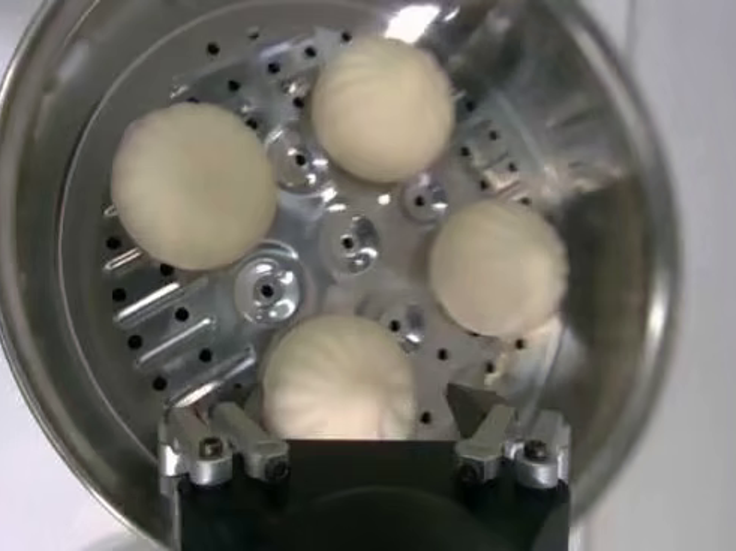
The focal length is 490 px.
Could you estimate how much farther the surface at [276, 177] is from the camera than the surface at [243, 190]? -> 0.046 m more distance.
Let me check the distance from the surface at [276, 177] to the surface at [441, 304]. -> It's about 0.114 m.
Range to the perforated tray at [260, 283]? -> The camera is 0.247 m from the perforated tray at [260, 283].
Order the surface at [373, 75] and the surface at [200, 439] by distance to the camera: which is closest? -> The surface at [200, 439], by the look of it.
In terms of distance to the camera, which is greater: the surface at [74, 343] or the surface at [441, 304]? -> The surface at [441, 304].
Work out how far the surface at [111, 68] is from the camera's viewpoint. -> The depth is 0.217 m.
